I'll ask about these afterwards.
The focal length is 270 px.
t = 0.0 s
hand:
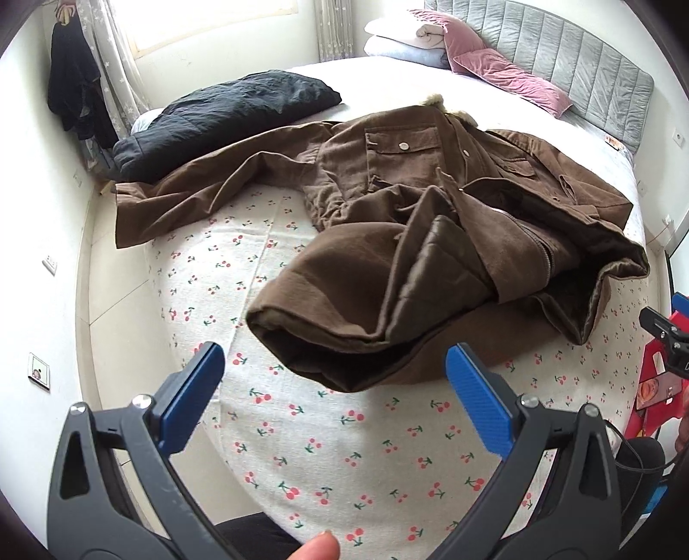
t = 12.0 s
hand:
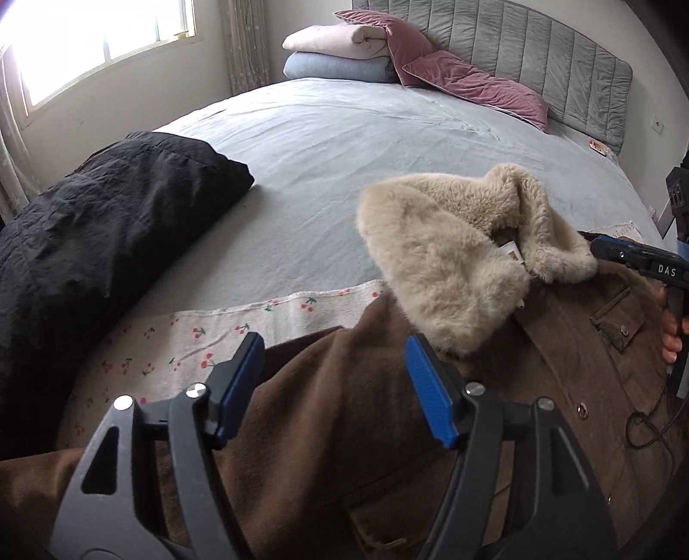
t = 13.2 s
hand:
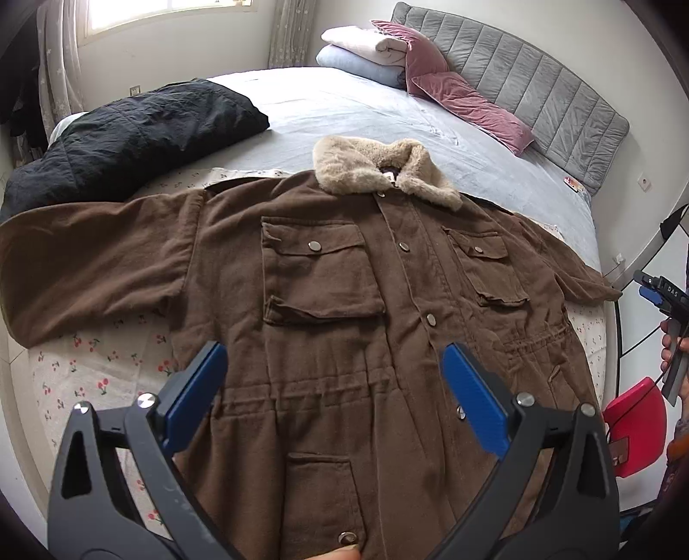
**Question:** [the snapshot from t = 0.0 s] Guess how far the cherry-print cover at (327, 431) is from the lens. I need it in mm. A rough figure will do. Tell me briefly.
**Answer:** Close to 177 millimeters.

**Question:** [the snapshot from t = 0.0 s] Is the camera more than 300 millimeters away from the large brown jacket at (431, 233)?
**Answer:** nope

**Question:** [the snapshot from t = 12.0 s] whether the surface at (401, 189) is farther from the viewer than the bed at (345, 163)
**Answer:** nope

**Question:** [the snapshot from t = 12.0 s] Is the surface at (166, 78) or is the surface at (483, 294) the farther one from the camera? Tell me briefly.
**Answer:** That's the surface at (166, 78).

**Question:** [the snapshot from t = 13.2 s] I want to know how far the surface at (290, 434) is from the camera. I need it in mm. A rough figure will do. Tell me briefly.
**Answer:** 179 millimeters from the camera.

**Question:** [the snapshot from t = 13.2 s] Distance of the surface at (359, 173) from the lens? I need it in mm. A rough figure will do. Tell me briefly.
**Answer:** The surface at (359, 173) sits about 376 millimeters away.

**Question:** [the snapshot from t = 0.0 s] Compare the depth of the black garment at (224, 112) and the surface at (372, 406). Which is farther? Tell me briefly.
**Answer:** It would be the black garment at (224, 112).

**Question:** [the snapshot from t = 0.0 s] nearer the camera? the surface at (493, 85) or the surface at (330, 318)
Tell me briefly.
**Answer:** The surface at (330, 318) is nearer the lens.

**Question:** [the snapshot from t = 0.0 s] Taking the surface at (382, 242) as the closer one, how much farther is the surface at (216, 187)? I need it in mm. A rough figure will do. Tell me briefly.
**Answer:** 191 millimeters.

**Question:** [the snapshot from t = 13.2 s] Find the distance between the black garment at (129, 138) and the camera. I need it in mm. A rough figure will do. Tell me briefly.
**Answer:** I'd say 289 millimeters.

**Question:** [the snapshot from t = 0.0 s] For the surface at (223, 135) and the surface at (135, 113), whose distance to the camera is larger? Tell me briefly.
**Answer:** The surface at (135, 113), it's more distant.

